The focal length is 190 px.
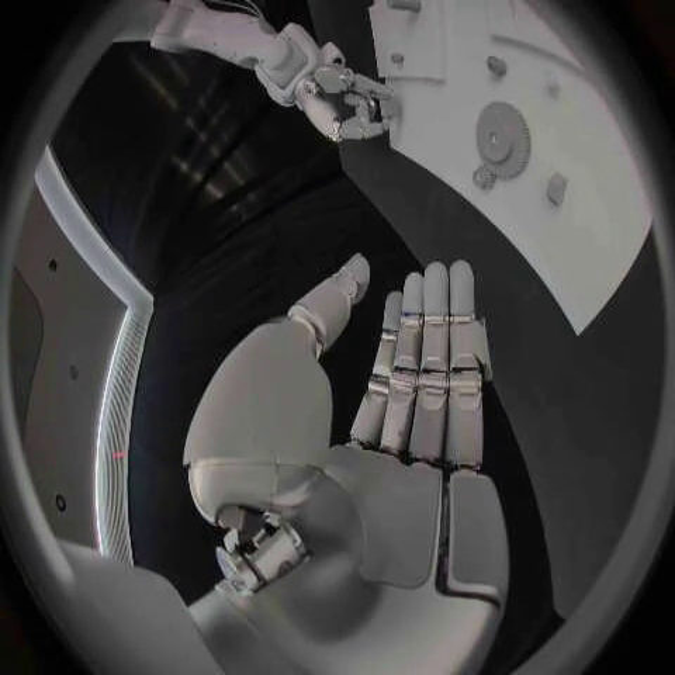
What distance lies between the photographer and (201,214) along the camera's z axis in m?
1.28

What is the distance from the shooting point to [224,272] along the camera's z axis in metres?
1.18

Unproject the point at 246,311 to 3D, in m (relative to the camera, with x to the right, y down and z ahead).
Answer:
(-0.488, -0.119, 0.963)

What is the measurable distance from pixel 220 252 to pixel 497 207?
5.466ft

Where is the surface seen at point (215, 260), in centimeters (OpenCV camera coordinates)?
(-95.1, -48.8, 128.3)

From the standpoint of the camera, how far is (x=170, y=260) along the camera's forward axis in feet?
4.43

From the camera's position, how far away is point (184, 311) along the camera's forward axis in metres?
1.15

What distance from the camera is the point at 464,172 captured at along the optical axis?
0.17m

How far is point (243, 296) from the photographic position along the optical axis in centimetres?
102.0

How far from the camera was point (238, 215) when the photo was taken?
135.0 centimetres

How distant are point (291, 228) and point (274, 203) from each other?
410 mm

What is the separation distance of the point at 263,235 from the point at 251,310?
53.2cm

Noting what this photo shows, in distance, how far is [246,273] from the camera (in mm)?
1095

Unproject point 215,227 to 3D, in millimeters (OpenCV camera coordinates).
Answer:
(-1038, -762, 1346)

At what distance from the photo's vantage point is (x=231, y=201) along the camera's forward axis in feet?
4.25

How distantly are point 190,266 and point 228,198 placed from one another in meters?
0.60

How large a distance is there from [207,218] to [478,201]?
1845mm
